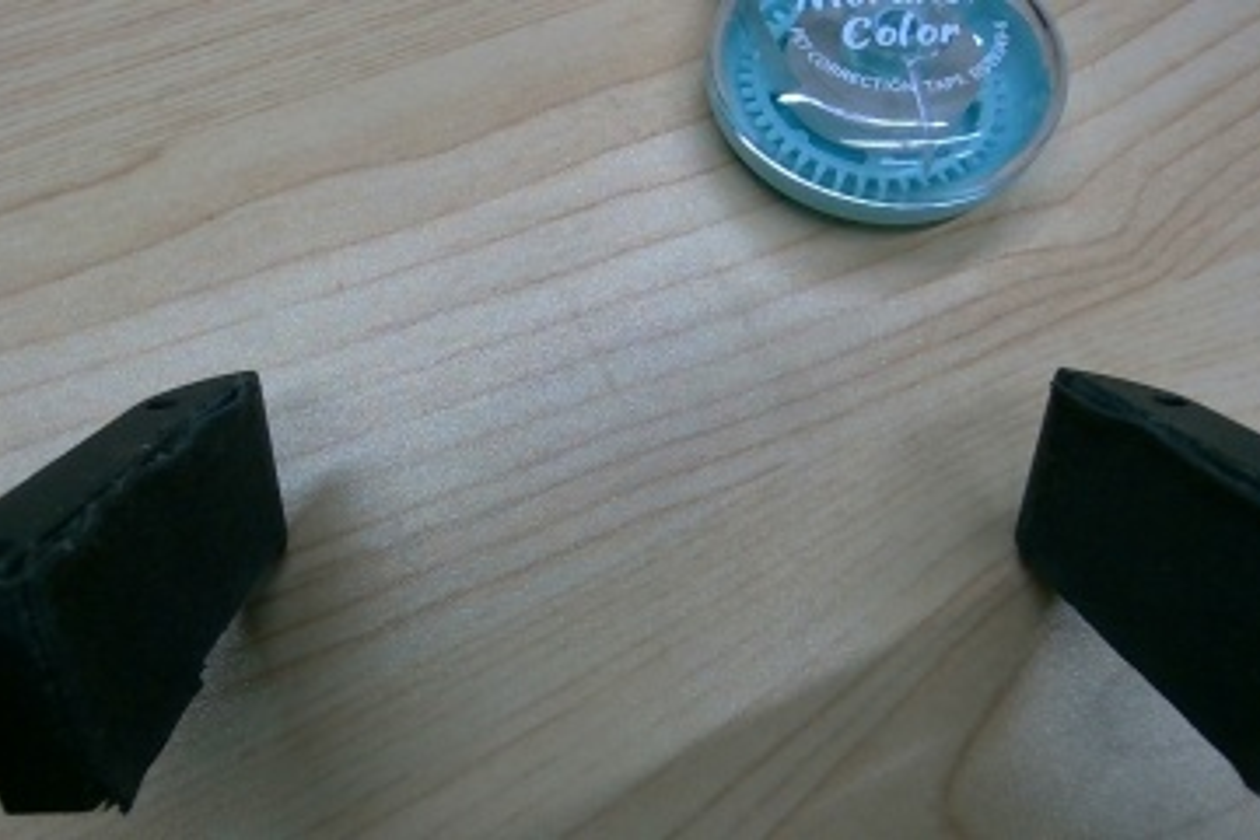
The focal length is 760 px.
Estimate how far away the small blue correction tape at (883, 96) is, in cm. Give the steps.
Physical size ≈ 4.9 cm
Edge pixels: (715, 112), (1058, 112)
Size in pixels = 1058 − 715 = 343 px
Distance = focal length × physical size / size in pixels = 760 × 4.9 / 343 = 10.9 cm
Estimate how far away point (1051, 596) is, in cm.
9.3
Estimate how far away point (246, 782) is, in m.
0.084
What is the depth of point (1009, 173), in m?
0.107
